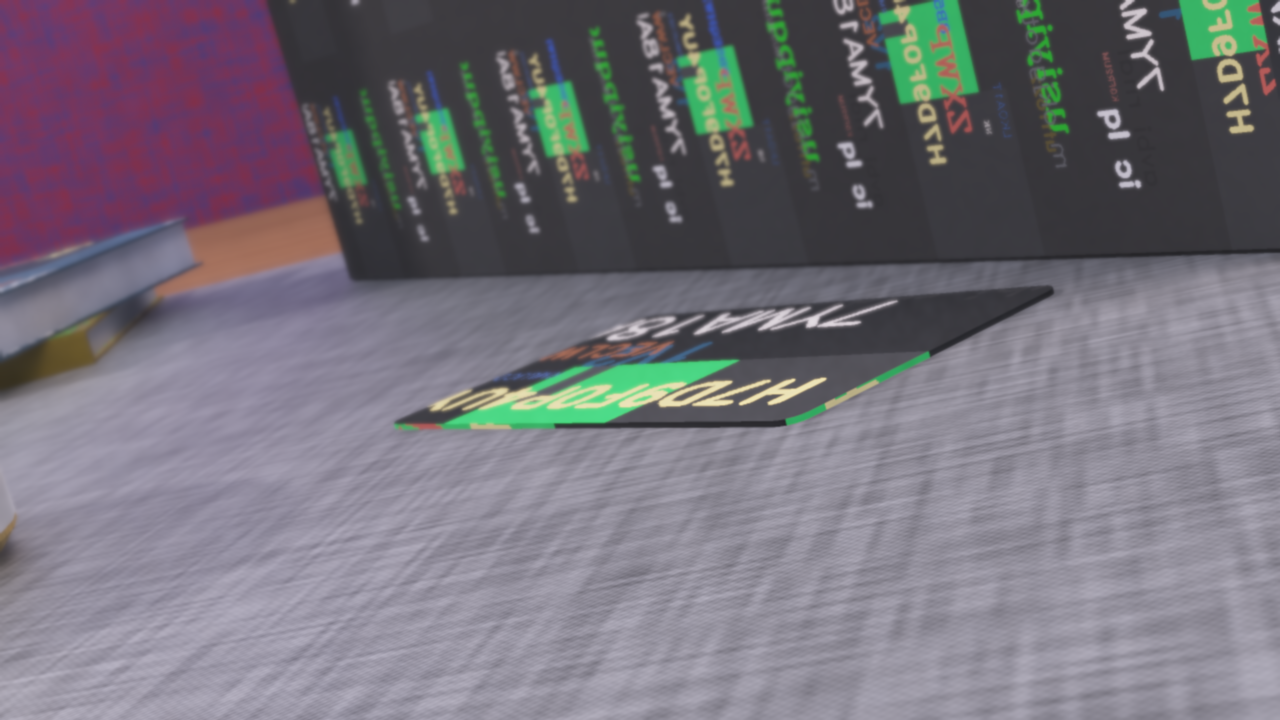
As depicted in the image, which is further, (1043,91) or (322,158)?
(322,158)

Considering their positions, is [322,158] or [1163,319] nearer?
[1163,319]

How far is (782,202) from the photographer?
12.56 inches

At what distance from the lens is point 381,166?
45.9 cm

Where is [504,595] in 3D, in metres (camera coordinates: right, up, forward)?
(-0.013, -0.023, 0.178)

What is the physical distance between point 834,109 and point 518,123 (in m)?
0.11

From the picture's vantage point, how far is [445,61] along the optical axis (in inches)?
16.17

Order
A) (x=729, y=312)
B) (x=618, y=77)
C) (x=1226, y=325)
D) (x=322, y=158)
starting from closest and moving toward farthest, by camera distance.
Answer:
(x=1226, y=325) < (x=729, y=312) < (x=618, y=77) < (x=322, y=158)

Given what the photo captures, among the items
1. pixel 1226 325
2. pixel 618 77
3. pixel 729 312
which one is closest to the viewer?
pixel 1226 325

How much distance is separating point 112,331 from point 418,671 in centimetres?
38.1

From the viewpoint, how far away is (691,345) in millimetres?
274

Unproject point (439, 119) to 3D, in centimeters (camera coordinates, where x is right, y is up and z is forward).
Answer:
(-4.6, 5.5, 42.3)

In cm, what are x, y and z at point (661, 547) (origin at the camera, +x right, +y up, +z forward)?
(0.2, -1.8, 18.0)

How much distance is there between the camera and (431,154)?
43.3 centimetres

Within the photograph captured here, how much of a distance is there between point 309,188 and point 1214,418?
0.85m

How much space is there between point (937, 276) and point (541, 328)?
8.3 cm

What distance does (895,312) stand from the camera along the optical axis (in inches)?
10.12

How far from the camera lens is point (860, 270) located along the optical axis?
0.30 metres

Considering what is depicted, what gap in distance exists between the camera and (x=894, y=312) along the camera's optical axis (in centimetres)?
25.7

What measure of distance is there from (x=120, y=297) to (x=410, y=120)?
0.440 ft

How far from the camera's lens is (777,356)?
249 mm

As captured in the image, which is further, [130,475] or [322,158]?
[322,158]

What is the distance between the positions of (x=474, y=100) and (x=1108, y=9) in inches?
7.47
